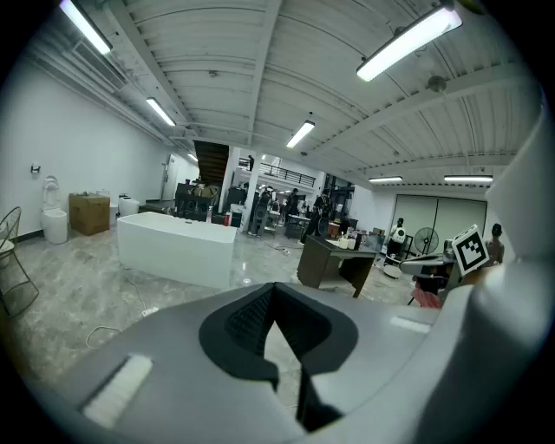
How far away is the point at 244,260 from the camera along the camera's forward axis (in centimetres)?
215.6

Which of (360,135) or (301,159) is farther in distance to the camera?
(301,159)

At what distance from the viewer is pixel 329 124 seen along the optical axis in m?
2.25

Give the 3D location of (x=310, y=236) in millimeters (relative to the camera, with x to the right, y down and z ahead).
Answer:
(434, 193, 1541)

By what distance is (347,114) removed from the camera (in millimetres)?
1811

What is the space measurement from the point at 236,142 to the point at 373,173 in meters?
4.76

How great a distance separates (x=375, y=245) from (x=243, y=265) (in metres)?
5.28

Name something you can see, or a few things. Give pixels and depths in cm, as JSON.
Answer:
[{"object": "bathtub", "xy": [179, 247], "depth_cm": 116.3}]

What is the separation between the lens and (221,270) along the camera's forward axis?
4.271 ft

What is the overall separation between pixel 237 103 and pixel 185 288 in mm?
3227

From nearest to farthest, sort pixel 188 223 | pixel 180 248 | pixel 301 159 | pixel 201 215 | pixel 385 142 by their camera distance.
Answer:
pixel 180 248 → pixel 188 223 → pixel 385 142 → pixel 201 215 → pixel 301 159

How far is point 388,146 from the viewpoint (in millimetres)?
2222

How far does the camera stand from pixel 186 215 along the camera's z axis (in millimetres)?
3485

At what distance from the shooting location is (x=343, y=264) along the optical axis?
5.844 ft

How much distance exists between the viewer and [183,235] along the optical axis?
3.800 ft

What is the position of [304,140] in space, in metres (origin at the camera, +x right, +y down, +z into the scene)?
(0.848, -2.192, 3.239)

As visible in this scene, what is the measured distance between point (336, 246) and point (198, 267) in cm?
146.5

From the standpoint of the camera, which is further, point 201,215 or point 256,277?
point 201,215
